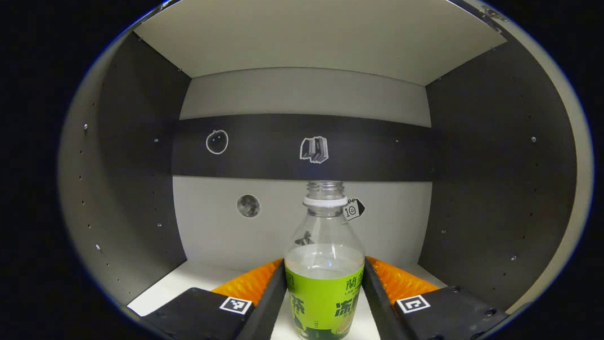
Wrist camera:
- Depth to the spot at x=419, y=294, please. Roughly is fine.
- 6 cm from the camera.
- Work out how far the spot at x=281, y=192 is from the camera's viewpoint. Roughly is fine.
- Depth: 27 cm.
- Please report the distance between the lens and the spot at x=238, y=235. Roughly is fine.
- About 27 cm from the camera.
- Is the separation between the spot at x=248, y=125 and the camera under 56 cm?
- yes
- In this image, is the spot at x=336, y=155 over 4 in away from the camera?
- yes
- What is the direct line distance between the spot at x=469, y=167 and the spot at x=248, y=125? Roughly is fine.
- Looks like 35 cm.
